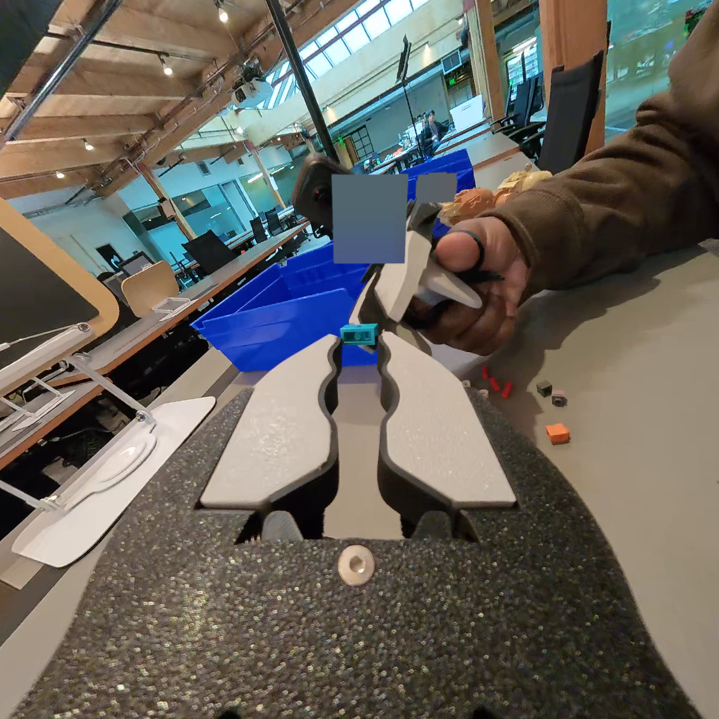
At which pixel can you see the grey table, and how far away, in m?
[622,486], 0.160 m

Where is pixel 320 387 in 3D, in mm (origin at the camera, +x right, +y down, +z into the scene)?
(-12, 9, 95)

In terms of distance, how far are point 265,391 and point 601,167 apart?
0.35m

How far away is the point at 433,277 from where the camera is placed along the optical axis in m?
0.16

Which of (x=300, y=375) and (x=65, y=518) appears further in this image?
(x=65, y=518)

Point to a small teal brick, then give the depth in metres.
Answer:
[360, 334], 0.137 metres

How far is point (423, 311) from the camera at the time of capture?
22.2cm

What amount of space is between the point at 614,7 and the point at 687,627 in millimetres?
6097

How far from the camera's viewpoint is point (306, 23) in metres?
4.55

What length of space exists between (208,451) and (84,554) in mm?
351

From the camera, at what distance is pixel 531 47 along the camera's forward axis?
14.674 feet

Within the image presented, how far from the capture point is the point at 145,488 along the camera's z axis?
0.07 metres

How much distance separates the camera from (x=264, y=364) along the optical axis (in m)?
0.44

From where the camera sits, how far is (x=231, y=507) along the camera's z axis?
62 millimetres

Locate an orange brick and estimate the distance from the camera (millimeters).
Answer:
[558,433], 188 millimeters

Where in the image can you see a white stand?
(117, 467)

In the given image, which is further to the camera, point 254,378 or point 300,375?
point 254,378

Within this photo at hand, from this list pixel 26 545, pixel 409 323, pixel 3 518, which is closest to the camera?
pixel 409 323

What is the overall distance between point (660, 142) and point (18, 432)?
2001 millimetres

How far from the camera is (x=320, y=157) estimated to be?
218 millimetres

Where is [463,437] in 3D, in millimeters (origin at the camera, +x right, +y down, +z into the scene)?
(27, 20, 78)
